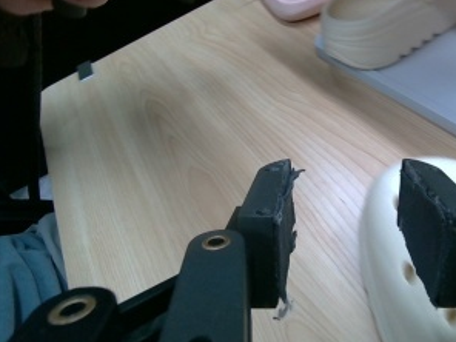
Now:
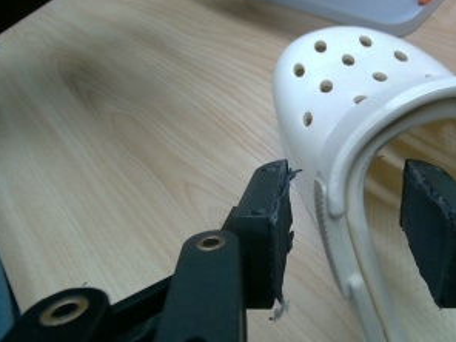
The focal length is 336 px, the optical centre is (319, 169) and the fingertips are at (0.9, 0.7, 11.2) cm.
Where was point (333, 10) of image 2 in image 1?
[423, 106]
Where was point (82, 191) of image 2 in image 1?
[152, 246]
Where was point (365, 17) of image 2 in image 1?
out of view
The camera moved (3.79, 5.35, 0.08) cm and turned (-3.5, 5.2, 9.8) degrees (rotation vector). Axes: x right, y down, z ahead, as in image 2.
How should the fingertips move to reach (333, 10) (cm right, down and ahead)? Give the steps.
Same point in image 1: (423, 106)
Lens distortion: small
With the camera's turn undone = (423, 106) rotated by (3.5, -5.2, -9.8) degrees = (378, 72)
Shift in y = 72 − 10 = 62 px
Pixels from centre = 72 − 169 = -97 px
Depth = (focal length × move down − pixels from centre × move ahead) ÷ shift = (336 × 5.35 − (-97) × 0.08) ÷ 62 = (1797.6 − (-7.76)) ÷ 62 = 1805.36 ÷ 62 = 29.1 cm
Right of the camera = (x − centre x) × depth ÷ focal length = (333 − 319) × 29.1 ÷ 336 = 1.2 cm
Down from the camera = (y − centre y) × depth ÷ focal length = (10 − 169) × 29.1 ÷ 336 = -13.8 cm
Offset = (right, down, depth) − fingertips = (1.2, -13.8, 29.1) − (0.9, 0.7, 11.2) = (0.3, -14.5, 17.9) cm
Between the fingers? no
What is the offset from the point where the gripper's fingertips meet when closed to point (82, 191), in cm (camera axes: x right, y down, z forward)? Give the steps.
Same point in image 1: (152, 246)
Lens distortion: small
With the camera's turn undone = (152, 246) rotated by (3.5, -5.2, -9.8) degrees = (130, 259)
Shift in y = 259 − 191 = 68 px
Pixels from centre = 259 − 169 = 90 px
Depth = (focal length × move down − pixels from centre × move ahead) ÷ shift = (336 × 5.35 − 90 × 0.08) ÷ 68 = (1797.6 − 7.2) ÷ 68 = 1790.4 ÷ 68 = 26.3 cm
Right of the camera ≈ -18.8 cm
Down from the camera ≈ 1.8 cm
Offset = (right, down, depth) − fingertips = (-18.8, 1.8, 26.3) − (0.9, 0.7, 11.2) = (-19.7, 1.1, 15.1) cm
Between the fingers? no
